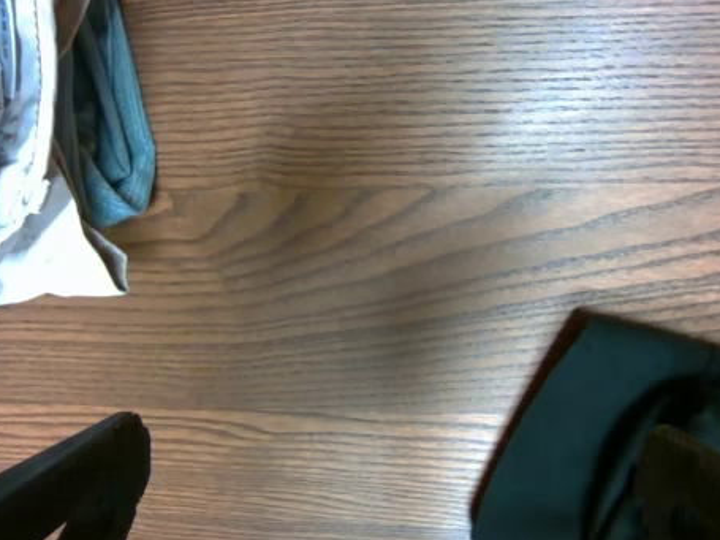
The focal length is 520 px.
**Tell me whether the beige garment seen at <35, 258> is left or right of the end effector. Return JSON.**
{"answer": "left"}

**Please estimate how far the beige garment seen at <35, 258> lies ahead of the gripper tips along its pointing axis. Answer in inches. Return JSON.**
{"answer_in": 4.6}

